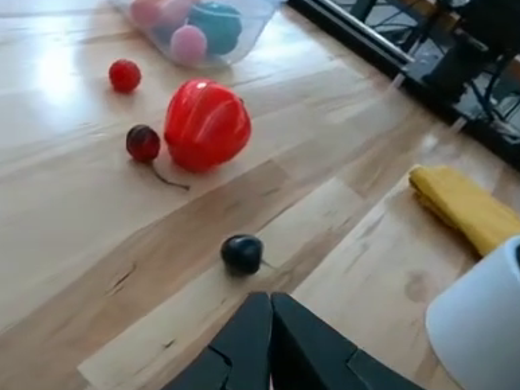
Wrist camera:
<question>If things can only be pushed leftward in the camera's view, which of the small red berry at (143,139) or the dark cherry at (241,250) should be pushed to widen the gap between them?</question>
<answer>the small red berry</answer>
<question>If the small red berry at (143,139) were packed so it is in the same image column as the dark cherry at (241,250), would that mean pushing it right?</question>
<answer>yes</answer>
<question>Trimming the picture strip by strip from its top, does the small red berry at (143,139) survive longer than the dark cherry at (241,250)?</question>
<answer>no</answer>
